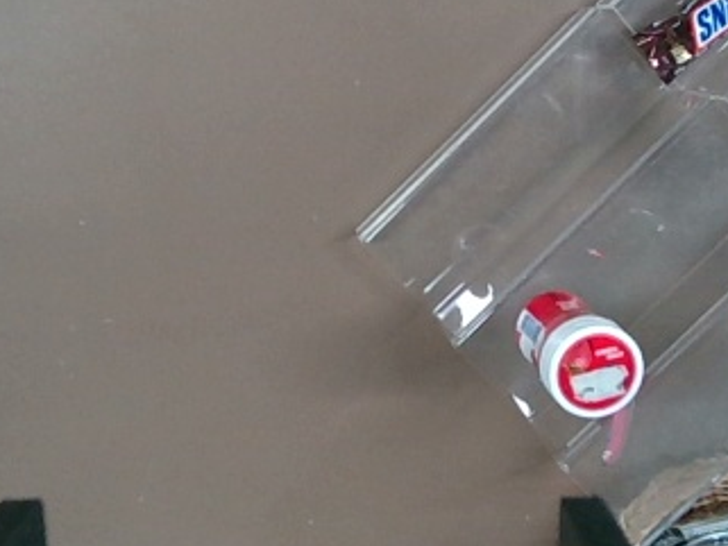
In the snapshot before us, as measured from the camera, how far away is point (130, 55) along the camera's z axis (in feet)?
1.916

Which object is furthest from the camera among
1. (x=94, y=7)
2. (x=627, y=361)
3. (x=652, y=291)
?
(x=652, y=291)

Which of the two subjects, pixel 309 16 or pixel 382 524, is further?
pixel 382 524

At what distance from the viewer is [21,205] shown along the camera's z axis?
602 millimetres

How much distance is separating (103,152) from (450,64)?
240mm

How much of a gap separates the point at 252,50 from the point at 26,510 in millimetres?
487

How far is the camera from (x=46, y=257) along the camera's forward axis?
61.1cm

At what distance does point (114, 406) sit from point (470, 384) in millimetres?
250

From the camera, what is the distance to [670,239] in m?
0.629

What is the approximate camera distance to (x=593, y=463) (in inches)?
24.37

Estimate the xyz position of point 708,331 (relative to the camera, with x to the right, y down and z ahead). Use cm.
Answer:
(23.7, 4.0, 62.6)

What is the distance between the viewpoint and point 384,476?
656mm

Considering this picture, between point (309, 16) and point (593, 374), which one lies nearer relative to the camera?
point (593, 374)

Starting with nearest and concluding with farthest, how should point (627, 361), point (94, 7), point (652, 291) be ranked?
point (627, 361) < point (94, 7) < point (652, 291)

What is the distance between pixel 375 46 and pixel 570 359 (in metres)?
0.257

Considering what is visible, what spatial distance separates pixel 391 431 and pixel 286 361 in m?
0.090

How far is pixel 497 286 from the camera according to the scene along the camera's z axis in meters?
0.628

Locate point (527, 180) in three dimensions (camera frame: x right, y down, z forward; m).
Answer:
(0.112, -0.064, 0.614)

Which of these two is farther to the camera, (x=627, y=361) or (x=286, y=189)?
(x=286, y=189)

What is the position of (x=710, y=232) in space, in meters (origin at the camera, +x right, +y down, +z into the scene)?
(0.243, -0.029, 0.629)

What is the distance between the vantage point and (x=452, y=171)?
61.0 cm

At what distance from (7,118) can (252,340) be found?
221 millimetres

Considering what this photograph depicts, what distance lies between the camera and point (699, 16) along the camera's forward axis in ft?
1.766
